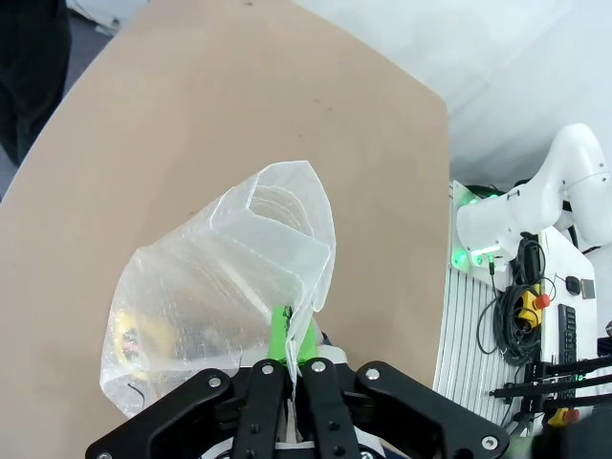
**The surface at 304,103 — depth?
[A] 48 cm [B] 76 cm [C] 30 cm**
A

**What's the 3D distance the surface at 232,98 to the surface at 71,290?
[A] 31 cm [B] 57 cm**
A

**camera to the surface at 71,290 distance pls
[A] 48 cm [B] 27 cm**
B

**Quick one: depth of the surface at 304,17?
[A] 54 cm [B] 21 cm [C] 87 cm [D] 33 cm**
A

**What's the distance from my viewpoint to the surface at 232,98?
[A] 10 cm [B] 42 cm [C] 85 cm [D] 21 cm**
B

**How far does the camera sit from the surface at 395,351?
[A] 44 cm [B] 96 cm**
A

